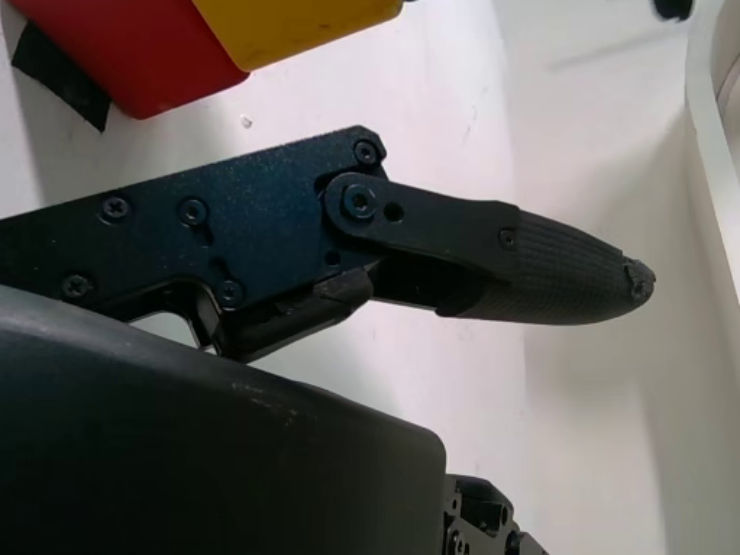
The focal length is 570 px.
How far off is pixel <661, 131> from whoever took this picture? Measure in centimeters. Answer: It's 77.0 centimetres away.
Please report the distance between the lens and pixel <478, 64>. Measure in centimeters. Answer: Pixel <478, 64> sits about 65.9 centimetres away.
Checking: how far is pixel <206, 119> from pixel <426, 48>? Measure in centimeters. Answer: Roughly 32.0 centimetres.
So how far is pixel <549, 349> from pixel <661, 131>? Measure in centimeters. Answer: It's about 34.6 centimetres.
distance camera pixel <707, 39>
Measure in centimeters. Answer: 69.7 centimetres.
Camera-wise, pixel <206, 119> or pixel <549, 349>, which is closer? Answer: That's pixel <206, 119>.
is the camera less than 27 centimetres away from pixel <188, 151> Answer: yes
